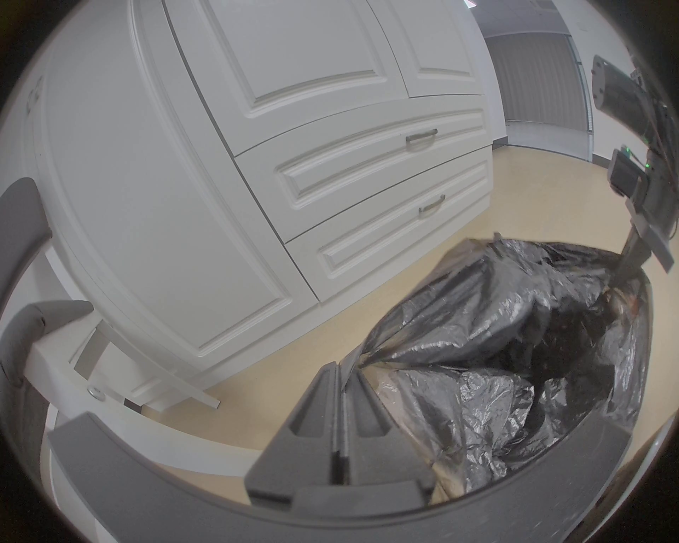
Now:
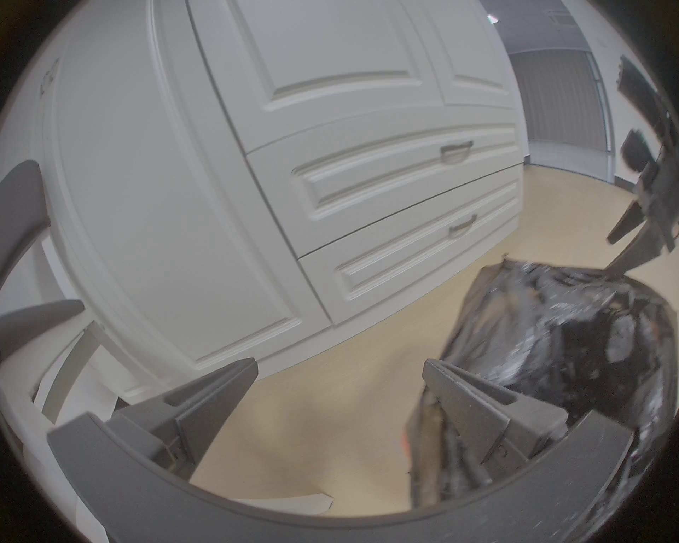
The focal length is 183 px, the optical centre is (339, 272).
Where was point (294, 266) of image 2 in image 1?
[281, 251]
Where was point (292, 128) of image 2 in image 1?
[272, 131]
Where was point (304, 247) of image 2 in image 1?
[289, 234]
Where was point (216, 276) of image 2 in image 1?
[214, 265]
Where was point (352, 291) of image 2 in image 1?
[334, 270]
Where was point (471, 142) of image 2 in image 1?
[435, 130]
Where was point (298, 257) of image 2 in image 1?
[284, 242]
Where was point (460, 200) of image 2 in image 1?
[427, 183]
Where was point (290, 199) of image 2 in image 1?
[274, 193]
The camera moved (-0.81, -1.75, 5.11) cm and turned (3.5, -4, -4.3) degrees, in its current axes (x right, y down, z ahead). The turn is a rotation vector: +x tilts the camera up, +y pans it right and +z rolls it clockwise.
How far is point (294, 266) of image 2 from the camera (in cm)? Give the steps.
Same point in image 1: (281, 251)
Lens distortion: small
Corrected for the turn = (281, 251) rotated by (-3.5, 4, 4.3) degrees = (296, 259)
Parallax in y = 259 − 266 = -7 px, too small to triangulate
Depth by eye ≈ 31.2 cm
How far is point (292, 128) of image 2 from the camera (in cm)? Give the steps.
Same point in image 1: (272, 131)
Lens distortion: too large to triangulate
Depth by eye ≈ 21.7 cm
